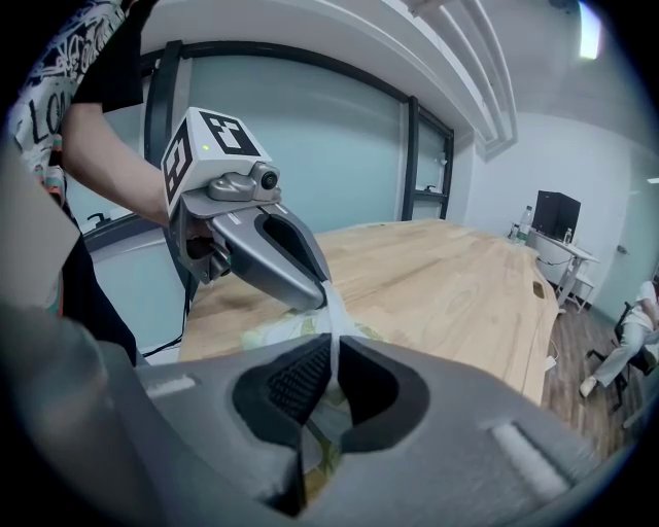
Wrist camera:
Note to self: check how much farther pixel (x=363, y=192) is from the camera than the thin white strip at (x=332, y=314). 100.4 centimeters
Report the depth value at pixel (x=338, y=140). 86.9 centimeters
For this image, determine the depth of pixel (x=396, y=226). 74.6 centimeters
Need depth of pixel (x=462, y=222) from the camera. 165.5 centimeters
Give the depth of pixel (x=232, y=323) relative to the camera. 19.8 centimeters
Estimate depth: pixel (x=406, y=196). 130.5 centimeters
I want to know how far pixel (x=418, y=187) is from the camera. 145.7 centimeters
Find the distance between pixel (x=396, y=226) and pixel (x=338, y=140). 68.6 centimeters
